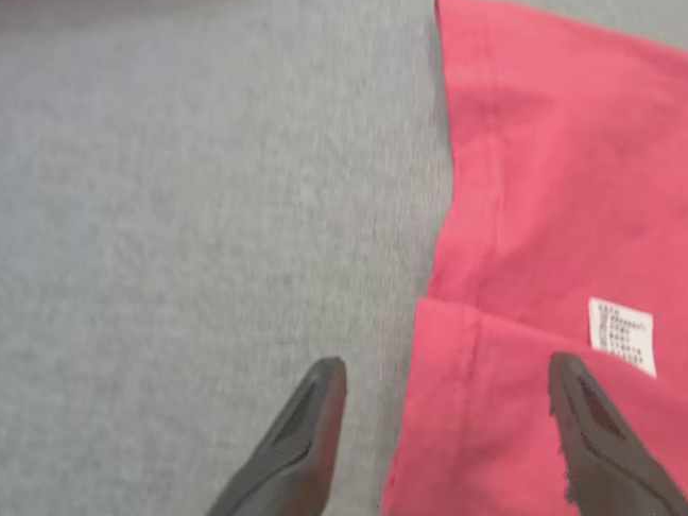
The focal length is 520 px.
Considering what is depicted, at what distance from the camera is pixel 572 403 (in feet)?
0.27

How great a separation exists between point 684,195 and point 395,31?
143 mm

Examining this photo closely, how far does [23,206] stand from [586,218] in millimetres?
179

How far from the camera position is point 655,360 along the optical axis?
6.03 inches

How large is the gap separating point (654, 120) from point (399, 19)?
4.83 inches

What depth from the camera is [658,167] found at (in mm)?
201

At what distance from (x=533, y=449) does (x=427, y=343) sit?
4.2 centimetres

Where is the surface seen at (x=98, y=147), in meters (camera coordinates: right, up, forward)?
(-0.076, 0.034, 0.185)

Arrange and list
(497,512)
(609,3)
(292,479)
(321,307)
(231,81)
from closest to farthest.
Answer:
(292,479), (497,512), (321,307), (231,81), (609,3)

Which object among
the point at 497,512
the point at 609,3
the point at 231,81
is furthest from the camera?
the point at 609,3

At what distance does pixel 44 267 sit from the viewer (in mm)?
160

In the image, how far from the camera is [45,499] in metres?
0.13

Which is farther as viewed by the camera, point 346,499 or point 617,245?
point 617,245

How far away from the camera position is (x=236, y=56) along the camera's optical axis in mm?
217

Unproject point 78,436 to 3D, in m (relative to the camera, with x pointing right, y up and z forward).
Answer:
(-0.066, -0.045, 0.137)

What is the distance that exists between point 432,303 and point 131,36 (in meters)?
0.15

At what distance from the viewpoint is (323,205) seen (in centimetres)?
18.0

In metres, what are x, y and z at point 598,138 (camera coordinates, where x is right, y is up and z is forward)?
(0.100, 0.048, 0.198)

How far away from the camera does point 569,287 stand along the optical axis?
0.17 metres

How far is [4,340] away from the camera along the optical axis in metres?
0.15

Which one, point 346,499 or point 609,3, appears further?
point 609,3

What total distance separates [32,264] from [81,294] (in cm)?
1.7

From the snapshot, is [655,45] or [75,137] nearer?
[75,137]
